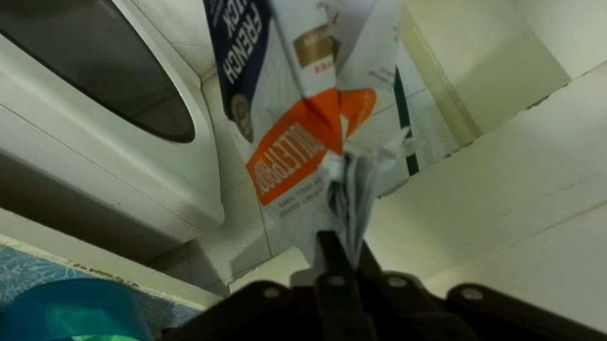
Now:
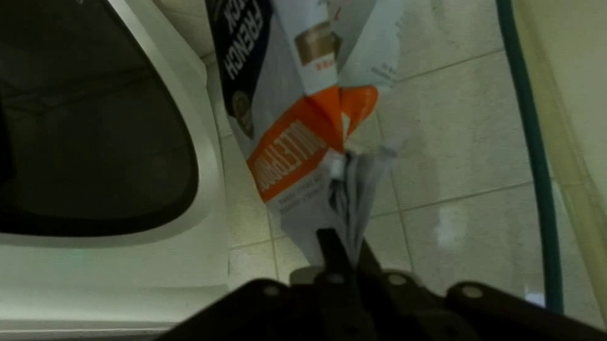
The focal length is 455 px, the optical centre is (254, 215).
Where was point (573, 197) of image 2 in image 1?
[440, 96]
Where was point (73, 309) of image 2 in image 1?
[117, 144]
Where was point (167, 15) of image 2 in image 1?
[174, 48]
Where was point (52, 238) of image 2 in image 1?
[105, 108]
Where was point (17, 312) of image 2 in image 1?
[89, 127]
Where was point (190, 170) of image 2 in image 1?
[192, 128]
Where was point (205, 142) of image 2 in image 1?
[203, 118]
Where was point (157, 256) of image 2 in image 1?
[168, 151]
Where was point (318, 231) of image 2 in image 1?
on the gripper
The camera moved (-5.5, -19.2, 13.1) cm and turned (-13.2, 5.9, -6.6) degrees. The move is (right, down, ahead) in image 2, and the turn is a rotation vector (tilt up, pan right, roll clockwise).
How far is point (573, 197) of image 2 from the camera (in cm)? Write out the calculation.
Same point in image 1: (440, 96)
Lens distortion: small
Corrected for the turn = (440, 96) rotated by (13.2, -5.9, 6.6) degrees = (420, 4)
Parallax in y = 4 − 197 = -193 px
Pixels from centre = 4 − 215 = -211 px
Depth = (focal length × move down − pixels from centre × move ahead) / parallax = (455 × (-19.2) − (-211) × 13.1) / (-193) = (-8736 − (-2764.1)) / (-193) = -5971.9 / (-193) = 30.9 cm
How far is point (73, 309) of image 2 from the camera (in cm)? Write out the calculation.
Same point in image 1: (117, 144)
Lens distortion: small
Corrected for the turn = (117, 144) rotated by (13.2, -5.9, 6.6) degrees = (69, 5)
Parallax in y = 5 − 309 = -304 px
Pixels from centre = 5 − 215 = -210 px
Depth = (focal length × move down − pixels from centre × move ahead) / parallax = (455 × (-19.2) − (-210) × 13.1) / (-304) = (-8736 − (-2751)) / (-304) = -5985 / (-304) = 19.7 cm
